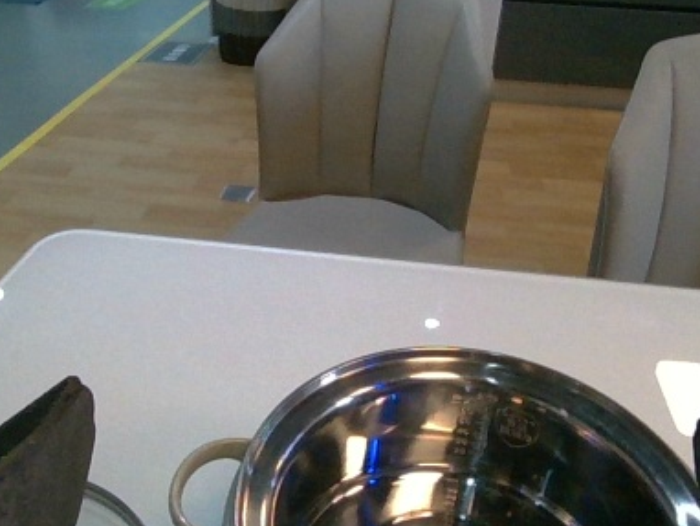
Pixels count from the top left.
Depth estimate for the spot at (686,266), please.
Estimated at 121.6 cm.
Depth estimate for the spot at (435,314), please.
Estimated at 74.9 cm.
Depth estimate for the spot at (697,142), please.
Estimated at 114.1 cm.
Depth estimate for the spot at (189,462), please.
Estimated at 38.8 cm.
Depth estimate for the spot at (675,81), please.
Estimated at 112.6 cm.
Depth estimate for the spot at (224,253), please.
Estimated at 82.7 cm.
